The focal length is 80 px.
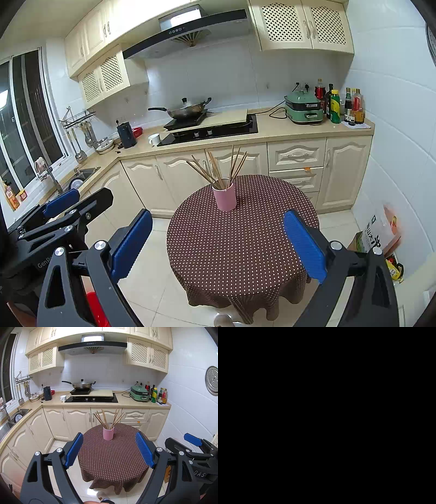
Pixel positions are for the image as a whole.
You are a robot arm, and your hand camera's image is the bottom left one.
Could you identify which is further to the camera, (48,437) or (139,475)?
(48,437)

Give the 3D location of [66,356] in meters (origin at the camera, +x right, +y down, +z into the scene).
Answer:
(-0.779, -1.000, 1.147)

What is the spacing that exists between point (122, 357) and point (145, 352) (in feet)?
1.426

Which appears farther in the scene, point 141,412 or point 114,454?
point 141,412

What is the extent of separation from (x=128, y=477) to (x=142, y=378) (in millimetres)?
1536

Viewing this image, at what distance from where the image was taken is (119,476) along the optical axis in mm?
357

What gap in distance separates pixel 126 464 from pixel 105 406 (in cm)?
72.3

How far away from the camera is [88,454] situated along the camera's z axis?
0.489 m

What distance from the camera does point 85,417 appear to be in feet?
3.603

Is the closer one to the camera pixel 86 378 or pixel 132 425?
pixel 132 425

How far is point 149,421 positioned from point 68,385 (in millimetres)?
1568

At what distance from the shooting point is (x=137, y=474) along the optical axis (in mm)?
362

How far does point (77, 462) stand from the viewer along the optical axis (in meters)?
1.026

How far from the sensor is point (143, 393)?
1.087m

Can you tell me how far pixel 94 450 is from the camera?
1.743ft

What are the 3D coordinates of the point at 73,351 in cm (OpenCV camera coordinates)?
(-53.3, -88.6, 92.0)

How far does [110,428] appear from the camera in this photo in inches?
24.33

